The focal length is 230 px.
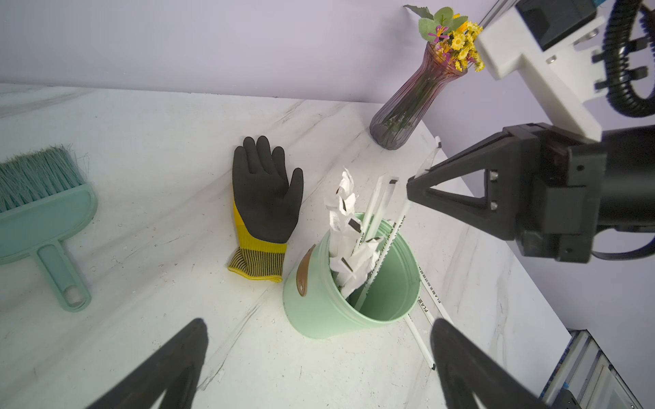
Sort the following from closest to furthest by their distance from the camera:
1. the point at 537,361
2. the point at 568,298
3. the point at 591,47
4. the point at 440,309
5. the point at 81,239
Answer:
the point at 591,47, the point at 81,239, the point at 440,309, the point at 537,361, the point at 568,298

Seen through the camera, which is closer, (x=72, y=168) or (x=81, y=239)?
(x=81, y=239)

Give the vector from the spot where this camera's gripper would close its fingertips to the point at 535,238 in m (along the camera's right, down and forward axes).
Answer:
(0.134, -0.029, 0.049)

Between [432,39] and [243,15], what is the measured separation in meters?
0.34

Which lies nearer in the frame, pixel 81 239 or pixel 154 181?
pixel 81 239

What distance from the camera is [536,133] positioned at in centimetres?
15.4

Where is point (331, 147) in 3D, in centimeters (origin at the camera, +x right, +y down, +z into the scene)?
(2.2, -11.3, 51.7)

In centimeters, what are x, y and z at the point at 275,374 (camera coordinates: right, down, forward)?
(-5.7, 19.8, 28.0)

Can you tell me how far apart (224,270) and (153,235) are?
0.10 m

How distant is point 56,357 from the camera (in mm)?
219

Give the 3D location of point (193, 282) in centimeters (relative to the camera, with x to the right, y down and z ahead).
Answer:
(-16.3, 9.7, 29.2)

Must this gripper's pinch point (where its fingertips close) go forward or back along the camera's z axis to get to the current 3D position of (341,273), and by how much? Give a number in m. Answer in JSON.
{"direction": "forward", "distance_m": 0.092}

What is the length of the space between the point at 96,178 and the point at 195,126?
15.6 cm

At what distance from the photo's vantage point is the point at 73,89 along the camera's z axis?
34.7 cm

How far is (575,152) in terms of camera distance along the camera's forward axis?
12.2 centimetres

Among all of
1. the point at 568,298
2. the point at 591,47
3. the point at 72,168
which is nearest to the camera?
the point at 591,47

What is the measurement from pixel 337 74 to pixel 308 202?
13.22 inches

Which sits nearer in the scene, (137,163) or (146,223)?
(146,223)

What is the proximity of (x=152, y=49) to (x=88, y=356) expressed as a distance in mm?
408

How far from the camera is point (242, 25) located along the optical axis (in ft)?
1.31

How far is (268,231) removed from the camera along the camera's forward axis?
1.126 ft

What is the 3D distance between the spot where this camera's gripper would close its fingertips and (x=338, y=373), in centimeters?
27.0

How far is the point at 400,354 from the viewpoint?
35.3cm

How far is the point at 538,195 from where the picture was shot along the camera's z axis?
0.466 ft

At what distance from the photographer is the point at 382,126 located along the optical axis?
22.50 inches

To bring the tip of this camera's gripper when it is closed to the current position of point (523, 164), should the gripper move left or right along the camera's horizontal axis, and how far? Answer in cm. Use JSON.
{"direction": "right", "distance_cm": 13.0}

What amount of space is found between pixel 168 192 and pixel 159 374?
323mm
